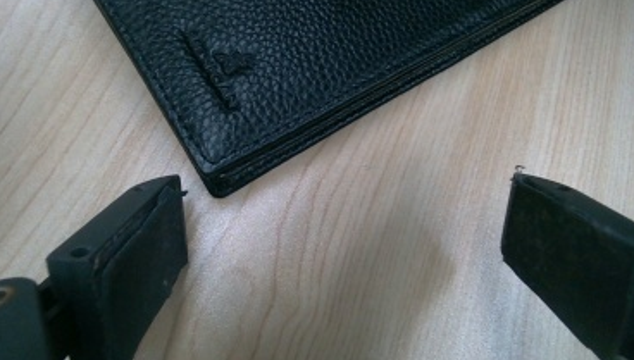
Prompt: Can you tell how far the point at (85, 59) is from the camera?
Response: Estimated at 0.110 meters.

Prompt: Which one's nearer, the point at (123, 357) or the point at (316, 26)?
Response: The point at (123, 357) is closest.

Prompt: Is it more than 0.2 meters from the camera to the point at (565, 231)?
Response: No.

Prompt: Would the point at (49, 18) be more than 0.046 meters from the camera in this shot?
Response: Yes.

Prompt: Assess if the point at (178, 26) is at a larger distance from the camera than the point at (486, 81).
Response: No.

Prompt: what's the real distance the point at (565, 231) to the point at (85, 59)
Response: Around 0.134 meters, point to point.

